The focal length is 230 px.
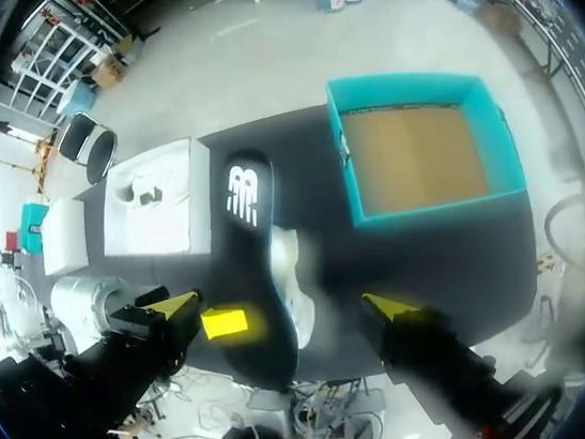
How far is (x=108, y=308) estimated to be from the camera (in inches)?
7.77

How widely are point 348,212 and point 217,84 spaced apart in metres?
1.655

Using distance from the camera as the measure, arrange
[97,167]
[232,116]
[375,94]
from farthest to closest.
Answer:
1. [232,116]
2. [97,167]
3. [375,94]

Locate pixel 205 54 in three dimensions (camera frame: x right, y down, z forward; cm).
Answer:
(-80.7, -157.1, 160.8)

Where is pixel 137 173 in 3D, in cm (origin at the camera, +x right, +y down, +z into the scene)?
(-44.9, -13.0, 53.5)

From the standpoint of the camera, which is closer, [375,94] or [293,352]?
[293,352]

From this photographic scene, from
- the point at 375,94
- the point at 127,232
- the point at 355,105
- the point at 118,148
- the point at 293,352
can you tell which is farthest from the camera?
the point at 118,148

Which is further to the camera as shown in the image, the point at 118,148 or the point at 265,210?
the point at 118,148

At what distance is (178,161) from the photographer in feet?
1.667

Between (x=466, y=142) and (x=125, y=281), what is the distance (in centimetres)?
115.8

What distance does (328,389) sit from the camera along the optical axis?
1033mm

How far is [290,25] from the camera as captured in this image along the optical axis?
1.468 metres

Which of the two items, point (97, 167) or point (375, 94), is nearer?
point (375, 94)

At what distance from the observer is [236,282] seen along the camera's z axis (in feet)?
0.630

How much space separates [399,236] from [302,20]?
6.798 feet

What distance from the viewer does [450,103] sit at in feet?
1.457

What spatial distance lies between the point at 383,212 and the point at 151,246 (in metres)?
0.661

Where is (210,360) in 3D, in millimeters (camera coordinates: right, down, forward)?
(-235, 414, 537)

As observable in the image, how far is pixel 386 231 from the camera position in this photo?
1.586ft

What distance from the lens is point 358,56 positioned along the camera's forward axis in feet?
4.348

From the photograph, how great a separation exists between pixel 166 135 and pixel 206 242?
1518 millimetres

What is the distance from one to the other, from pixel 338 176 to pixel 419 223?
0.225 m

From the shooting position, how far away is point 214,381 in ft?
4.334
